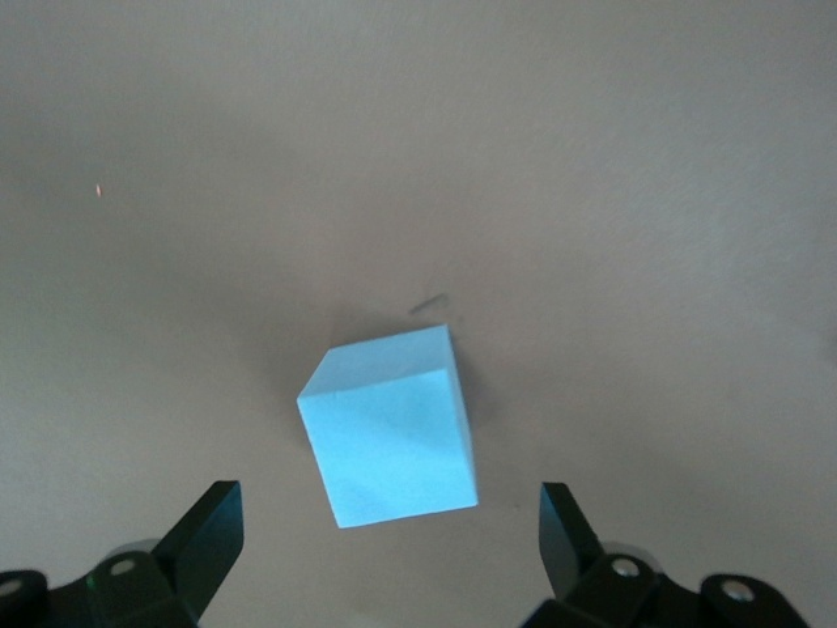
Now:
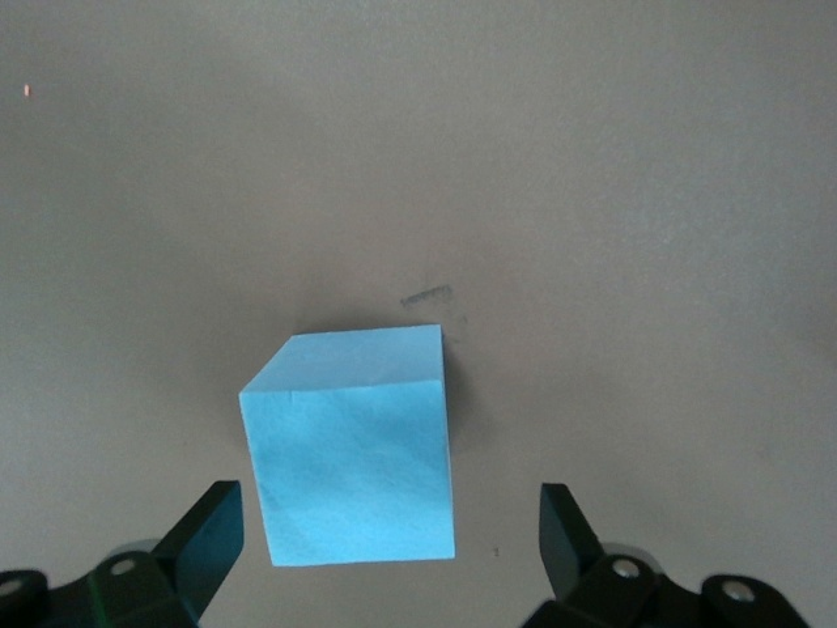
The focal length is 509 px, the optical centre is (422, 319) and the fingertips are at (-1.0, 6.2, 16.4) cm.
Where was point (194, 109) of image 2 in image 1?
[223, 180]
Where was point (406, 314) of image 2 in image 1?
[415, 320]
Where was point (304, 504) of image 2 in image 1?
[356, 477]
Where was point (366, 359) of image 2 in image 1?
[389, 360]
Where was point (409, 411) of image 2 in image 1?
[424, 397]
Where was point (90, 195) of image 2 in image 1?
[154, 261]
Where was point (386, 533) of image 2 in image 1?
[422, 491]
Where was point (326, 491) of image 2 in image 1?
[371, 465]
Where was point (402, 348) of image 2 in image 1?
[415, 348]
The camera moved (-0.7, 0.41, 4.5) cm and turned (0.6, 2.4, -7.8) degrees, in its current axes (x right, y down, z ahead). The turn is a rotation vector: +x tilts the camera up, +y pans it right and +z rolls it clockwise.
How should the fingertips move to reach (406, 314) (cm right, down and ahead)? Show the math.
Same point in image 1: (415, 320)
Lens distortion: small, but there's too little parallax to triangulate reliably
Depth ≈ 19.8 cm
Right of the camera = (x - centre x) · depth / focal length = (406 - 422) · 19.8 / 509 = -0.6 cm
Down from the camera = (y - centre y) · depth / focal length = (314 - 319) · 19.8 / 509 = -0.2 cm
From the fingertips = (right, down, depth) - fingertips = (-0.6, -0.2, 19.8) - (-1.0, 6.2, 16.4) = (0.4, -6.4, 3.4) cm
Between the fingers? no
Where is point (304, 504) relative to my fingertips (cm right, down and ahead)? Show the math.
Same point in image 1: (356, 477)
Lens distortion: small
With the camera's turn undone = (356, 477) rotated by (-0.6, -2.4, 7.8) degrees = (313, 472)
Disparity in y = 472 - 504 = -32 px
Pixels from centre = 472 - 319 = 153 px
Depth = (focal length · move down - pixels from centre · move ahead) / disparity = (509 · 0.41 - 153 · 4.5) / (-32) = (208.69 - 688.5) / (-32) = -479.81 / (-32) = 15.0 cm
Right of the camera = (x - centre x) · depth / focal length = (304 - 422) · 15.0 / 509 = -3.5 cm
Down from the camera = (y - centre y) · depth / focal length = (504 - 319) · 15.0 / 509 = 5.5 cm
From the fingertips = (right, down, depth) - fingertips = (-3.5, 5.5, 15.0) - (-1.0, 6.2, 16.4) = (-2.5, -0.7, -1.4) cm
Between the fingers? maybe
